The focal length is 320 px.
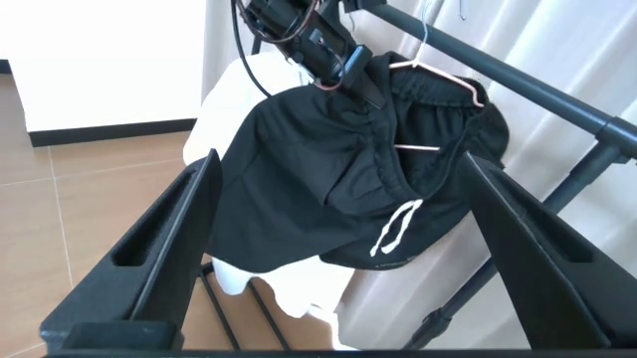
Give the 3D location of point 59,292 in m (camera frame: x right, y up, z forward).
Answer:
(-0.908, -0.406, 1.114)

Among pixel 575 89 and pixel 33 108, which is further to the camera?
pixel 33 108

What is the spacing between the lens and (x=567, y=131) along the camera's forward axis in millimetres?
565

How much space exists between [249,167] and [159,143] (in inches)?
63.65

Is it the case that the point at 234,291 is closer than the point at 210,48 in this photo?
Yes

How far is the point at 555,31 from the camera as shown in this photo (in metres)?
0.551

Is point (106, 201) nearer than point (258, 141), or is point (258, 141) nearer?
point (258, 141)

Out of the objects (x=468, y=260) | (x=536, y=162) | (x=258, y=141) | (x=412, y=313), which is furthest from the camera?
(x=412, y=313)

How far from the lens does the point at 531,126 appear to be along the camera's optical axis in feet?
2.045

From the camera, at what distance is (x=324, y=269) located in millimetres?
873

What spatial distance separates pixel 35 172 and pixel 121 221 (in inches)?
19.11

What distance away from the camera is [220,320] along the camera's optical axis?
122.5cm

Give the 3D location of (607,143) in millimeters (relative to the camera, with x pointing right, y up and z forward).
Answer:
(299, 35, 326)

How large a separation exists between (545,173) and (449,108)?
0.279 meters

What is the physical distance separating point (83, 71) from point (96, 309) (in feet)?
6.083

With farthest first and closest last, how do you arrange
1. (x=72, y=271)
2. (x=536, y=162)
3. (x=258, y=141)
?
(x=72, y=271) → (x=536, y=162) → (x=258, y=141)

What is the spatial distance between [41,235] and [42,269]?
171 mm

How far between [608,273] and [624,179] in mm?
599

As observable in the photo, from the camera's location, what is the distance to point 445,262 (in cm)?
85.0

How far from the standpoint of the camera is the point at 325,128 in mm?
485

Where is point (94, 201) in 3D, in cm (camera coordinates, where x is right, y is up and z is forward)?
(-101.8, -10.8, 145.1)

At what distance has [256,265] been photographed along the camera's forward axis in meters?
0.615

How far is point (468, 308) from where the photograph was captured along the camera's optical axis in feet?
2.561
